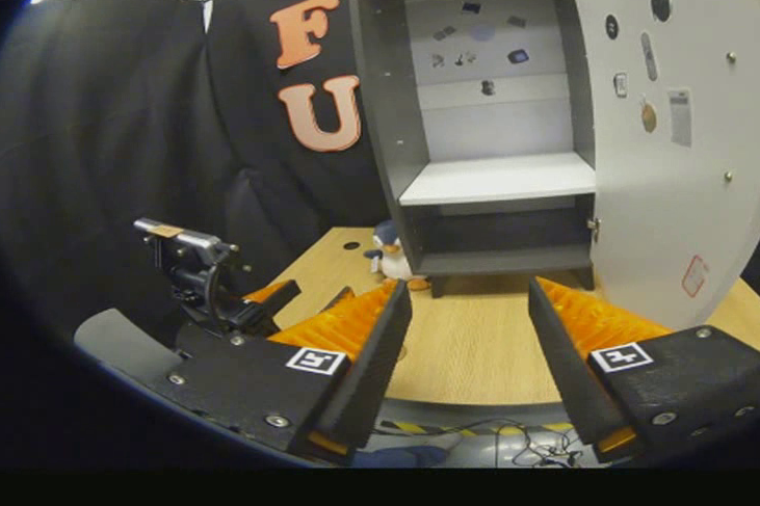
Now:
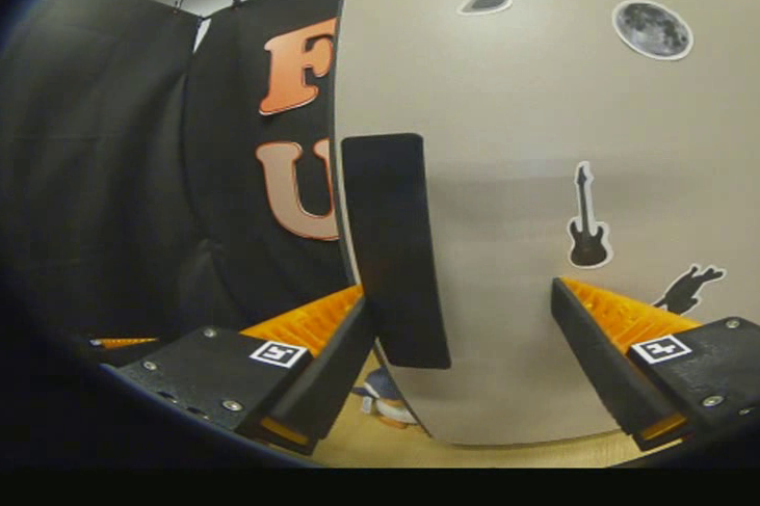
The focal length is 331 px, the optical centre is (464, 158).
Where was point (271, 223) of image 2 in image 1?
[295, 145]
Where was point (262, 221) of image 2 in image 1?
[288, 146]
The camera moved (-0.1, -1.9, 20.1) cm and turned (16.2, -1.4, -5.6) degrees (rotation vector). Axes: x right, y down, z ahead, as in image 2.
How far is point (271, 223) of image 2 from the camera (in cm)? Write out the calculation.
Match in image 1: (295, 145)
Lens distortion: too large to triangulate
Depth ≈ 71.7 cm
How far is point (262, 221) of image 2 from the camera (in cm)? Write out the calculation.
Match in image 1: (288, 146)
Lens distortion: too large to triangulate
Depth ≈ 71.2 cm
